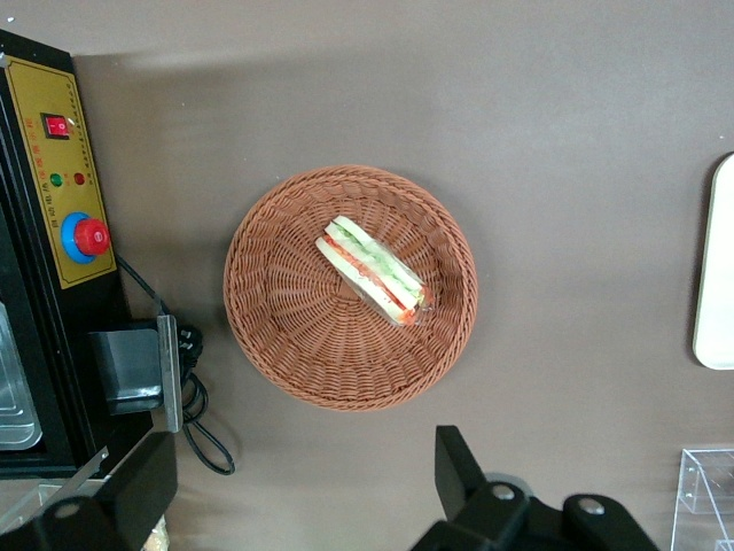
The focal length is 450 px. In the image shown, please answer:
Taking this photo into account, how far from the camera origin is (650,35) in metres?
0.472

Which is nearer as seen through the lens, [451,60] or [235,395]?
[451,60]

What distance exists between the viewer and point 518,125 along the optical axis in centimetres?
50.4

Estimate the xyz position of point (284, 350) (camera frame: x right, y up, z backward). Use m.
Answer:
(-0.109, -0.088, -0.568)

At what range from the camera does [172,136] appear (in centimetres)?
53.3

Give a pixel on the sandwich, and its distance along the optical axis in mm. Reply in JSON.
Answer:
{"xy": [373, 271], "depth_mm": 484}

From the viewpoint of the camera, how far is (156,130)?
1.749 ft

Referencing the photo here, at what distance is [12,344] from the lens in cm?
48.6

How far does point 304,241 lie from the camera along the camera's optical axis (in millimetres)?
540

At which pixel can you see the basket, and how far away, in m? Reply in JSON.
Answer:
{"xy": [287, 344], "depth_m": 0.573}

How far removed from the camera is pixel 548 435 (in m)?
0.599

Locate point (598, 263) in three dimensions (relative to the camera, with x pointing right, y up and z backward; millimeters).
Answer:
(276, 22, -537)

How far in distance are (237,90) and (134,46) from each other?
12.8 cm

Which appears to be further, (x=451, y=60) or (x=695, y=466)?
(x=695, y=466)

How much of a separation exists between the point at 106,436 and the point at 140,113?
38.9 cm

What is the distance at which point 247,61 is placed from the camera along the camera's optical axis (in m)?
0.507

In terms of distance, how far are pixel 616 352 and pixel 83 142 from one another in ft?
2.294

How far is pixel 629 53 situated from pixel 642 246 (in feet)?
0.706

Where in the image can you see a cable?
(196,413)

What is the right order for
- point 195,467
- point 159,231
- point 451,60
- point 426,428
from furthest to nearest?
point 195,467 → point 426,428 → point 159,231 → point 451,60
